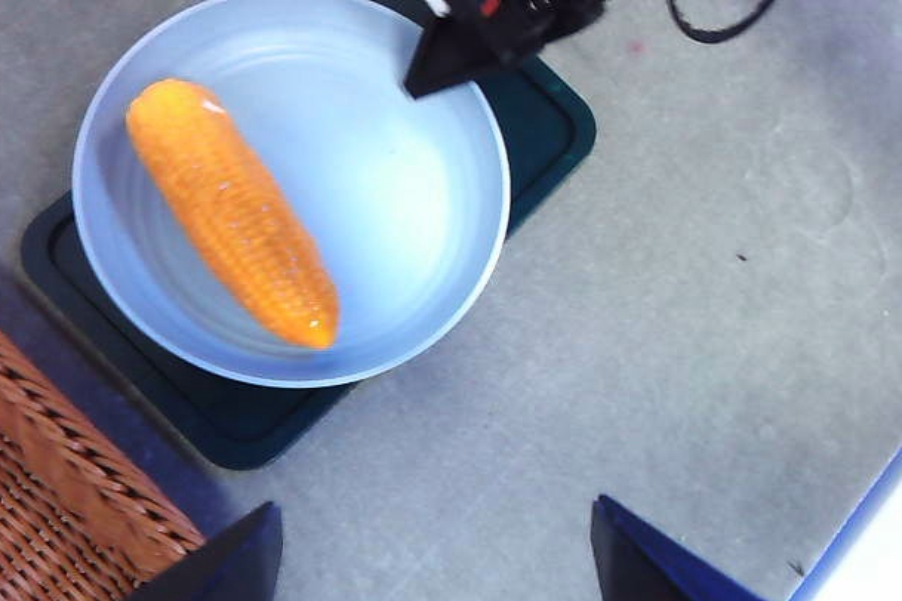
(1) gripper pushed 430 mm where it points... still short of the yellow-orange corn? Reply YES or NO.
Solution: NO.
(2) Tell me how far the end effector's fingertips are from the blue plate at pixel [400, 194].
Solution: Roughly 263 mm.
(3) How far forward must the end effector still travel before its fingertips draw even with the brown wicker basket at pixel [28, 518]?
Solution: Roughly 150 mm.
(4) What is the lateral distance, with direction, from the gripper tips to the black tray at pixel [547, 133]?
Solution: Right 59 mm.
(5) What vertical jog, in the gripper frame, puts the fingertips in line with the yellow-orange corn?
Solution: Up 27 mm.
(6) vertical distance from gripper axis to the brown wicker basket (gripper frame)?
Solution: Down 101 mm.
(7) How far is it, along the gripper's heading, from the fingertips to the black tray?
Solution: Roughly 290 mm.
(8) Would you say the brown wicker basket is left or right of the gripper?
Solution: Left.
